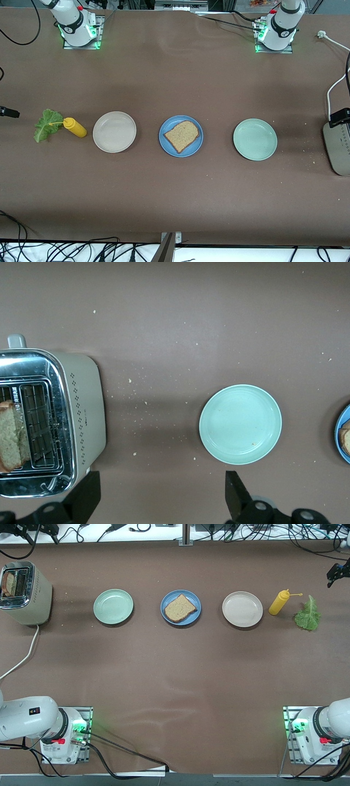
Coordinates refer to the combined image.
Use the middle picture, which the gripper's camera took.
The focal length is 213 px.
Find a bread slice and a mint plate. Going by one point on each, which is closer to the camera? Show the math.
Bread slice: pixel (11, 436), depth ≈ 32.5 cm
Mint plate: pixel (240, 424), depth ≈ 52.3 cm
Comparison: 32.5 < 52.3
Answer: bread slice
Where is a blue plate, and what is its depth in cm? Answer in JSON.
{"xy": [339, 436], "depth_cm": 51.7}
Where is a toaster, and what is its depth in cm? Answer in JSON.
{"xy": [49, 424], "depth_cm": 33.4}
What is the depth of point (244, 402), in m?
0.513
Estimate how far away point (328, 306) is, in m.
0.490
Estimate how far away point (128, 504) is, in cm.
55.6
